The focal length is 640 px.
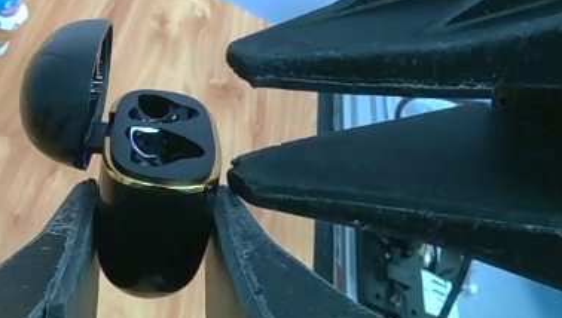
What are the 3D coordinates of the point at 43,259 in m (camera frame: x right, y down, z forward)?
(-0.036, 0.015, 0.094)

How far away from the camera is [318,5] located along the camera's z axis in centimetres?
85.7

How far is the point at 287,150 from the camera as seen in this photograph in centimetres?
14.8

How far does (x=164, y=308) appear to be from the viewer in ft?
1.607

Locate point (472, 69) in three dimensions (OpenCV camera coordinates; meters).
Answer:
(0.032, -0.016, 0.118)

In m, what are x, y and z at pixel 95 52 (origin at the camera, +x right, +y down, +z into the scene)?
(-0.033, -0.019, 0.110)

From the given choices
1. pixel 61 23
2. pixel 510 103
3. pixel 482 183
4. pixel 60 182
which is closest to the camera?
pixel 482 183

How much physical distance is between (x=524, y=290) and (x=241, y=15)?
44.4 centimetres

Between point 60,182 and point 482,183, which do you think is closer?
point 482,183

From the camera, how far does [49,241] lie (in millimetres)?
102

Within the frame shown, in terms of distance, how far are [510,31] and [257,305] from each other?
0.212ft

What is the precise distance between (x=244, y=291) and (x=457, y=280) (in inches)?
25.01

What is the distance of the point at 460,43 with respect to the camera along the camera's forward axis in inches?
4.61

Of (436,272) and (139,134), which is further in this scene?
(436,272)

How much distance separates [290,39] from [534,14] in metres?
0.047

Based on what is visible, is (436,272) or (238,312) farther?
(436,272)

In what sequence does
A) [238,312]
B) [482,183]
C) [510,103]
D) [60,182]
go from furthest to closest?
[60,182] > [510,103] > [482,183] > [238,312]

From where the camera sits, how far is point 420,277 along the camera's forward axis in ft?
2.193

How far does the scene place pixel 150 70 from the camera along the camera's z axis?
63.5 cm

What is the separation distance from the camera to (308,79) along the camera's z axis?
123mm

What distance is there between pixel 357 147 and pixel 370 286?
0.495 meters

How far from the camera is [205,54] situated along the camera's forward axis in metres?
0.702

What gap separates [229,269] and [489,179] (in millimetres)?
62
